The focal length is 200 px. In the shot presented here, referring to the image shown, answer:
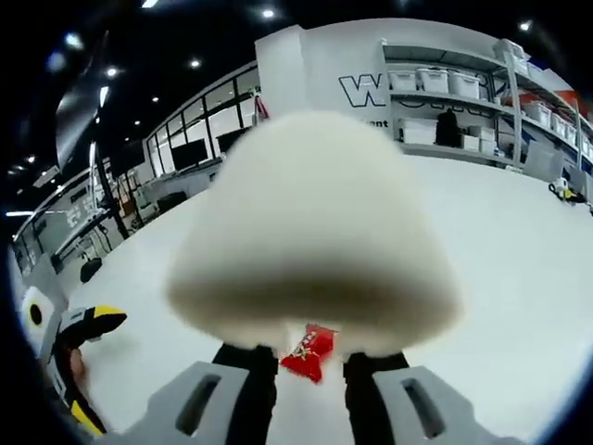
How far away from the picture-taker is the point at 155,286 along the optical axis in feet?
0.727

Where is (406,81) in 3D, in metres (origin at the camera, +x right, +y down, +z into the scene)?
(0.948, -1.465, 1.268)

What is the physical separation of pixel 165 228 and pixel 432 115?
2.656m

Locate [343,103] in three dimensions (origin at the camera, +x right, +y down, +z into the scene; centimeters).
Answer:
(45.0, -164.4, 204.9)

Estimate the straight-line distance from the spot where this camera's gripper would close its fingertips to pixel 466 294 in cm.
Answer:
15.0

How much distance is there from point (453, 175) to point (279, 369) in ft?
2.183

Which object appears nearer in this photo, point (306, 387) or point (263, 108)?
point (306, 387)

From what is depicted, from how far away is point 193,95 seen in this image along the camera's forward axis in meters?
2.931

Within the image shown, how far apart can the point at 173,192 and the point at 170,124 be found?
3.083 meters

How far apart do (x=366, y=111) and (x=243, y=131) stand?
180.4cm

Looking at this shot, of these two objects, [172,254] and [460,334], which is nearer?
[460,334]

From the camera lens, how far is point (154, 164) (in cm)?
409.1

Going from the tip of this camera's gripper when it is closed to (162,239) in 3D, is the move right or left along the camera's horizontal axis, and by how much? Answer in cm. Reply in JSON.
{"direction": "left", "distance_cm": 35.3}

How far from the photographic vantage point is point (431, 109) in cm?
164.1

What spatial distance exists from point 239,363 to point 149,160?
618.3cm

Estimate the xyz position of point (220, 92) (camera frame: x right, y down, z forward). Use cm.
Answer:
(-171.7, -275.9, 279.3)

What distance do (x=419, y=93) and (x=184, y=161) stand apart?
2.896 metres

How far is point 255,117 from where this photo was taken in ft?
6.960

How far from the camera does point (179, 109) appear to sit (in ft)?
10.442

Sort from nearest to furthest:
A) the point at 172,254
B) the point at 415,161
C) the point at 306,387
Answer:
the point at 306,387 < the point at 172,254 < the point at 415,161

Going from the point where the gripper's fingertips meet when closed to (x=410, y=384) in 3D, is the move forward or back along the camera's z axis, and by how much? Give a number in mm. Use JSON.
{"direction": "back", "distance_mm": 82}

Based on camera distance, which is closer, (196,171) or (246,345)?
(246,345)

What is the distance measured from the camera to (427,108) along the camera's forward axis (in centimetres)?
165.1

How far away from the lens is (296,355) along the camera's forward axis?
11.8 cm

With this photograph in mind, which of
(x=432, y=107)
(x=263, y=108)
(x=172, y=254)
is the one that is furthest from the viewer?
(x=263, y=108)

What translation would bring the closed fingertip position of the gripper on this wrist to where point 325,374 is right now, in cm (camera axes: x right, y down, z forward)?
(0.2, 4.8, -1.2)

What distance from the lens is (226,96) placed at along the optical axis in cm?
281.5
